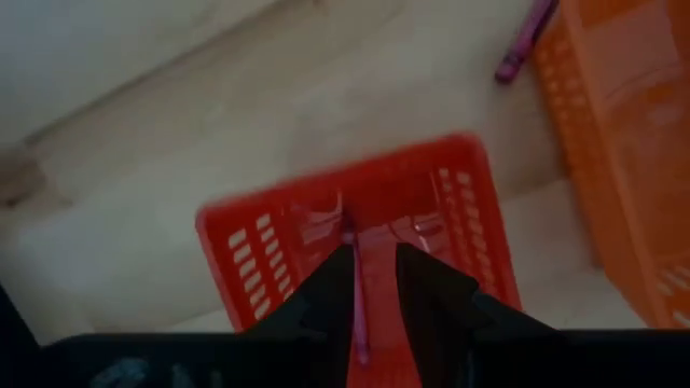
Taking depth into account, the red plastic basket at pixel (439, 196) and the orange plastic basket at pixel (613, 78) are 0.098 m apart.
